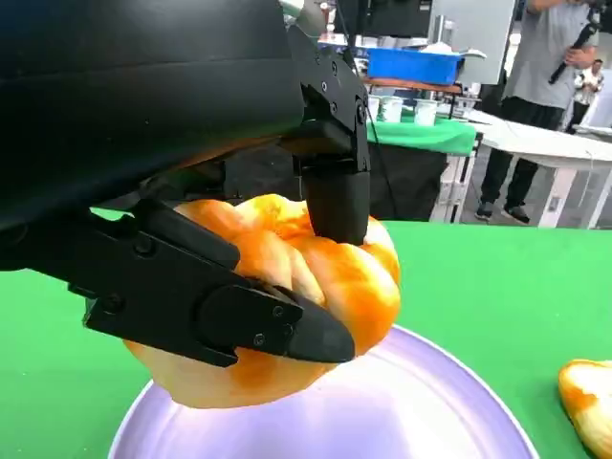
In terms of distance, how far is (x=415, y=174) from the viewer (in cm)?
96.2

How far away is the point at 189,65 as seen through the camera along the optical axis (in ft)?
0.22

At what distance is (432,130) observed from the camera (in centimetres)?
93.0

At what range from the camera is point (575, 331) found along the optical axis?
0.31 m

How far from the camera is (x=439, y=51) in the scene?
98.0cm

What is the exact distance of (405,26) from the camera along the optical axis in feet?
6.77

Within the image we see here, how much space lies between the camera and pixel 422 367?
24.0 centimetres

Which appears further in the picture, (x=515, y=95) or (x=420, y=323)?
(x=515, y=95)

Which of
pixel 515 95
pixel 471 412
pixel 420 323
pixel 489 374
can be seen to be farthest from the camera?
pixel 515 95

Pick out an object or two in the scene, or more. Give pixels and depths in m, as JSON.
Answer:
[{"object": "person", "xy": [559, 57], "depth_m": 2.357}]

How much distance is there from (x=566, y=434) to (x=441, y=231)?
0.31 m

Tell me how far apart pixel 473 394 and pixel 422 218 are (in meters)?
0.83

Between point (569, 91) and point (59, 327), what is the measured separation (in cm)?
302.3

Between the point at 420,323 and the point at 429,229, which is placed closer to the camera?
the point at 420,323

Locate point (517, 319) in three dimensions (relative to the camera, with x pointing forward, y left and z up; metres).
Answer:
(0.321, -0.177, -0.077)

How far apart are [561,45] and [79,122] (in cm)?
299.0

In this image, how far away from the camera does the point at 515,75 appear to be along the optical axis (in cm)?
249.3

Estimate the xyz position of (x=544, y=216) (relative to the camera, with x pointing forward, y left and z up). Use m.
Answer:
(1.158, -0.723, 0.045)
